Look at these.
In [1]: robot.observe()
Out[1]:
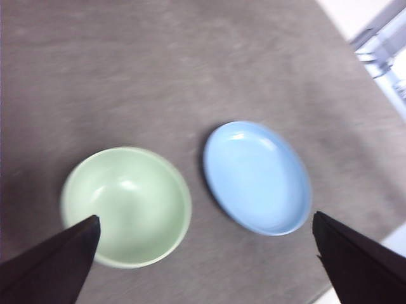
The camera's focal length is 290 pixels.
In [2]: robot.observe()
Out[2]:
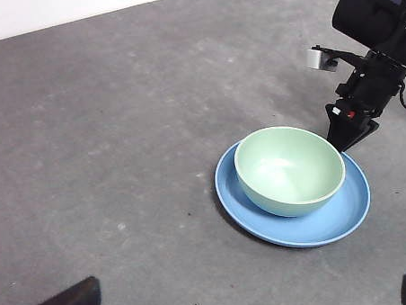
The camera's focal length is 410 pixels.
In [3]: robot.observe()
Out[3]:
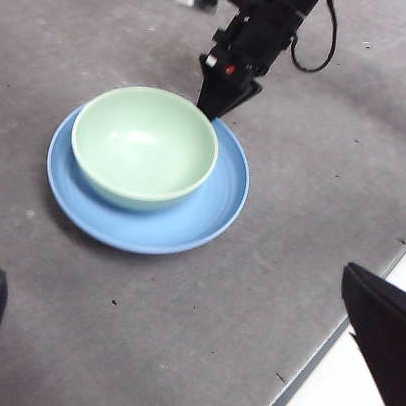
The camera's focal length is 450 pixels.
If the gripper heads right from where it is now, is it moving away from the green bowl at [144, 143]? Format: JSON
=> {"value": true}
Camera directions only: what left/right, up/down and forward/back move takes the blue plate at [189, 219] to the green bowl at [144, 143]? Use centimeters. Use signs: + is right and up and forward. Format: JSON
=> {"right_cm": -5.0, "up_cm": 8.2, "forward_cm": 3.8}
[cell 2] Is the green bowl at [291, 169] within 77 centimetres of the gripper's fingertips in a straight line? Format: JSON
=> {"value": true}
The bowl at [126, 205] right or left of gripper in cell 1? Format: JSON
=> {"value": "left"}
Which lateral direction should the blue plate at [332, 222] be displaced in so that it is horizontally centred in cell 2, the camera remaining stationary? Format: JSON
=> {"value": "left"}
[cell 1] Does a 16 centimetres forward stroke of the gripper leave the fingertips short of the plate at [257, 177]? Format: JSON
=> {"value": true}
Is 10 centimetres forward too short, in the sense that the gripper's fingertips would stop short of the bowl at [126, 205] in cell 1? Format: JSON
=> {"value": true}
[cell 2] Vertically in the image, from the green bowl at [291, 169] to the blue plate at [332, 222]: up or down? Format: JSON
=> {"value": "down"}
